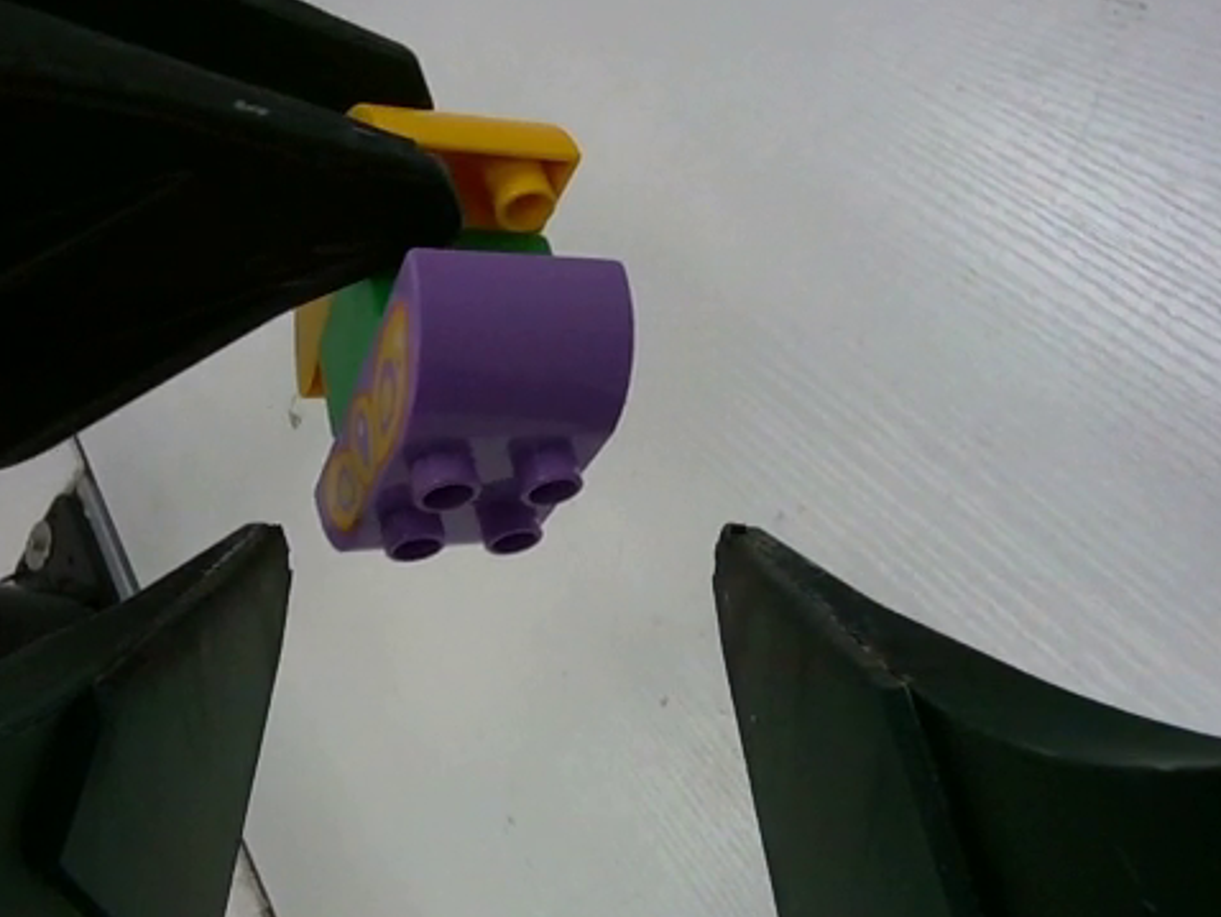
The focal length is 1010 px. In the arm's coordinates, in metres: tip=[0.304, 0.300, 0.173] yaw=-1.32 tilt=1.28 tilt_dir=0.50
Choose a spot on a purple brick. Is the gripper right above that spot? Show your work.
Purple brick: pixel (491, 389)
Spot straight below the gripper: (497, 545)
Error right in the picture ≈ 0.015 m
Error up in the picture ≈ 0.016 m
Picture right, in the arm's axes = (cos(yaw), sin(yaw)) = (cos(-1.32), sin(-1.32)) = (0.248, -0.969)
Picture up, in the arm's axes = (-sin(yaw), cos(yaw)) = (0.969, 0.248)
Move = error right × picture right + error up × picture up = 0.015 × (0.248, -0.969) + 0.016 × (0.969, 0.248) = (0.019, -0.011) m
Target = tip + move = (0.304, 0.300) + (0.019, -0.011) = (0.323, 0.289) m
Length of the move = √(0.019² + (-0.011)²) = 0.022 m
Lined up (within 0.02 m)? 0.022 ≥ 0.02, so no
